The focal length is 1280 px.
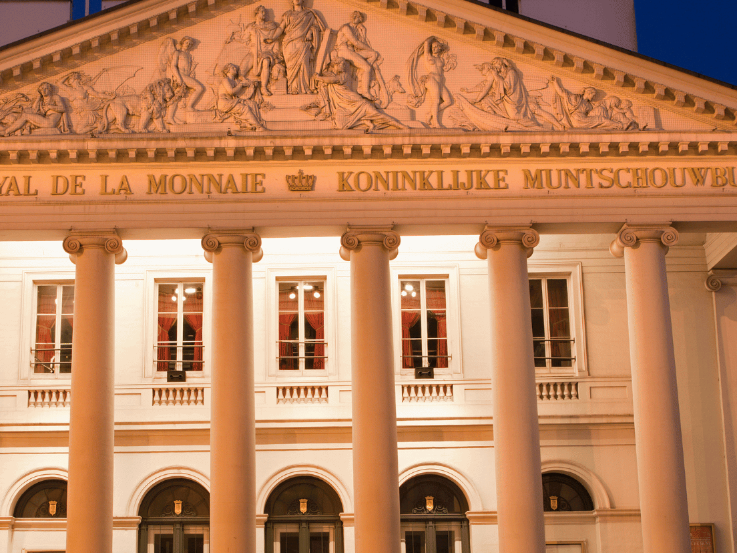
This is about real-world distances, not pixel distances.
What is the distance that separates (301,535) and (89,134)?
10.7 metres

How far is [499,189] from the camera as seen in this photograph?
27.5 meters

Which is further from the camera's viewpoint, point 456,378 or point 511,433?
point 456,378

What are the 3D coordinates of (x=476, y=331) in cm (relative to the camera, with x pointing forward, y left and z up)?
(3138, -261, -134)

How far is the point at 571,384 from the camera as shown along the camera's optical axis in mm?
31067

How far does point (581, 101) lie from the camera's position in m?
27.7

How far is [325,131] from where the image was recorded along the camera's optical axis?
27.1 m

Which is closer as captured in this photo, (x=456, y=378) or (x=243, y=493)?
(x=243, y=493)

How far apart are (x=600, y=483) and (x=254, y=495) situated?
29.0 feet

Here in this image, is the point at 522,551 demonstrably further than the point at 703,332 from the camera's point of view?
No

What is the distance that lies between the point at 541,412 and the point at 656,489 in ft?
16.2

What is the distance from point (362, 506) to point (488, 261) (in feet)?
19.2

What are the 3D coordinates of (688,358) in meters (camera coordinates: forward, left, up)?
(30.64, -7.49, -1.94)

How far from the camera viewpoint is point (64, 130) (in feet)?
89.0

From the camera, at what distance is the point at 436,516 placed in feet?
100

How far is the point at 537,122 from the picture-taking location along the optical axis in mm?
27581

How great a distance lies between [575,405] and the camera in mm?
30923

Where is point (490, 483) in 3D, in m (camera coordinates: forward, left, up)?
(30.60, -2.89, -4.92)

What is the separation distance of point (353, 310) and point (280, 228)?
7.81ft

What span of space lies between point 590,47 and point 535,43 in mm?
1156

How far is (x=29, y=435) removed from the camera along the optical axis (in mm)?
30121
